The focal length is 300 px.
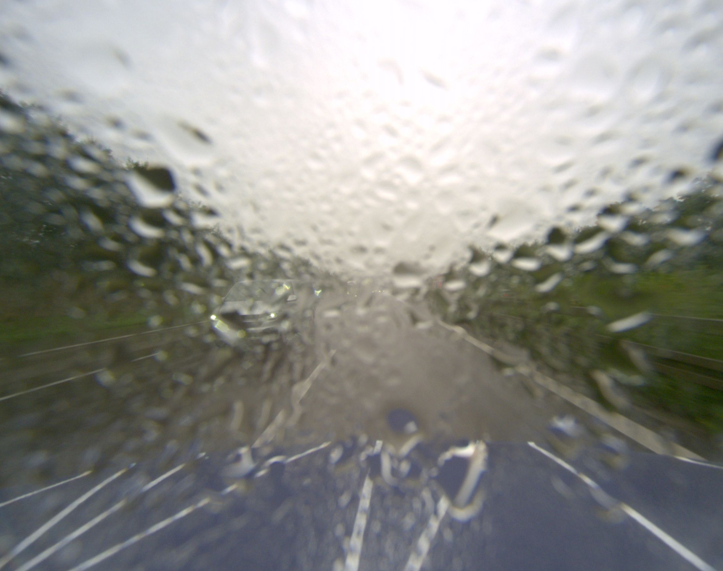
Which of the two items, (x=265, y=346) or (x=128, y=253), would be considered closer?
(x=265, y=346)

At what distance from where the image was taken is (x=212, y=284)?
3403 cm

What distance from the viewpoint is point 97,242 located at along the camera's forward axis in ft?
72.8

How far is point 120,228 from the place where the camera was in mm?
23996

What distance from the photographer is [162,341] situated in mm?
10794

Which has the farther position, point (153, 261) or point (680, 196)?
point (680, 196)

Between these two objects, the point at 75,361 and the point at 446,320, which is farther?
the point at 446,320

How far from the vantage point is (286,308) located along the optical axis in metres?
8.67

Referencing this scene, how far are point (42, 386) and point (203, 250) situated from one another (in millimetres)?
30399

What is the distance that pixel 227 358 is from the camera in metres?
7.46

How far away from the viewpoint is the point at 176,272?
102 feet

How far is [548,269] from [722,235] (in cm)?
2530

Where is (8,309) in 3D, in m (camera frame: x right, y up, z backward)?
(-16.81, -1.16, -15.33)

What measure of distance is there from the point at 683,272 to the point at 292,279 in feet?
203

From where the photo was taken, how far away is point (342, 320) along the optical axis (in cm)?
1491

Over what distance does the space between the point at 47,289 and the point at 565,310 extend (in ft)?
82.9

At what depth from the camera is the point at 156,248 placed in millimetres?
32386

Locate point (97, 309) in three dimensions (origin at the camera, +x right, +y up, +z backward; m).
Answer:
(-16.01, -1.49, -19.16)

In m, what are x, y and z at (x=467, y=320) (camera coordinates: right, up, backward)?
(4.38, -1.44, -11.84)

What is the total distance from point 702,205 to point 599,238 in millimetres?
12007

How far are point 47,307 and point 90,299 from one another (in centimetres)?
291

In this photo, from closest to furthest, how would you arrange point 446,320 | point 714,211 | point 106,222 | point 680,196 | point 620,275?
point 446,320, point 106,222, point 714,211, point 680,196, point 620,275

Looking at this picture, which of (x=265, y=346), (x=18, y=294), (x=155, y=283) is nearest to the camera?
(x=265, y=346)
